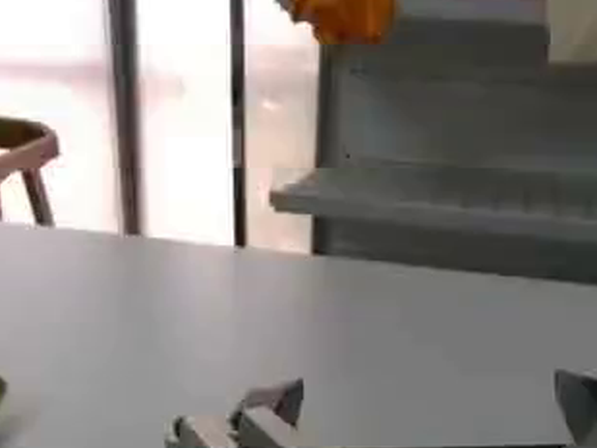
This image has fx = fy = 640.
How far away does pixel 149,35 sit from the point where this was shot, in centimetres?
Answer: 195.5 centimetres.
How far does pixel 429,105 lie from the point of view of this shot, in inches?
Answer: 57.5 inches.
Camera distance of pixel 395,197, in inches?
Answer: 47.3 inches.
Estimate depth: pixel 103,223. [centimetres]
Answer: 217.5 centimetres.
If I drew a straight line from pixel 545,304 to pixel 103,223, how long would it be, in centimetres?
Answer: 184.7 centimetres.
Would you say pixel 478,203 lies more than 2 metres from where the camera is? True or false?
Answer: False.
